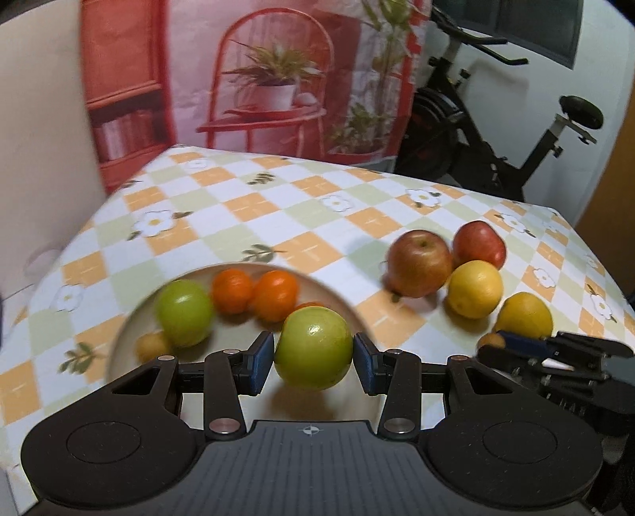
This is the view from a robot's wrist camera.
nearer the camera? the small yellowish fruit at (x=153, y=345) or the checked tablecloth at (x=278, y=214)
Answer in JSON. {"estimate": "small yellowish fruit"}
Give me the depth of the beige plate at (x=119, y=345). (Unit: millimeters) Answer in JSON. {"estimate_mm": 181}
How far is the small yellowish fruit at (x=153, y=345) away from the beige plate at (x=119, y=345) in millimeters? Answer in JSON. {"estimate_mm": 30}
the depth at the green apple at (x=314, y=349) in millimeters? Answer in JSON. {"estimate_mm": 136}
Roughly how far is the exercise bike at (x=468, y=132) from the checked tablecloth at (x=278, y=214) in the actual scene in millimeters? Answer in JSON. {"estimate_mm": 1180}
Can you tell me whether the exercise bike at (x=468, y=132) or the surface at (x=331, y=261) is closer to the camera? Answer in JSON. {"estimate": "surface at (x=331, y=261)"}
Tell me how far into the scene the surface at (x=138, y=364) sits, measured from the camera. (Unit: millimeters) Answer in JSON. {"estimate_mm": 188}
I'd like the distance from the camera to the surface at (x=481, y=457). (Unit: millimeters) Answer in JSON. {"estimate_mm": 44}
